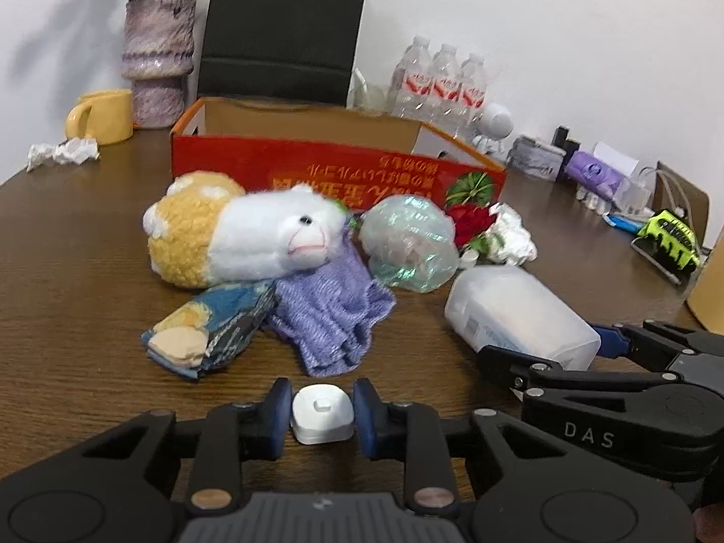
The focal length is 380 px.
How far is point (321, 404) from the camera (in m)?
0.162
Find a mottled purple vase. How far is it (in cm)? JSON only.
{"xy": [157, 57], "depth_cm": 49.2}
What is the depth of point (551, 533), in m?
0.044
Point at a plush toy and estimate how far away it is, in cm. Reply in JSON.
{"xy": [211, 232], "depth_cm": 20.2}
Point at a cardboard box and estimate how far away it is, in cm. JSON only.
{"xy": [358, 158], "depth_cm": 31.8}
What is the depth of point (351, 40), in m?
0.527
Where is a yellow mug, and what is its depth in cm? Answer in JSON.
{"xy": [103, 114], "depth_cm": 45.3}
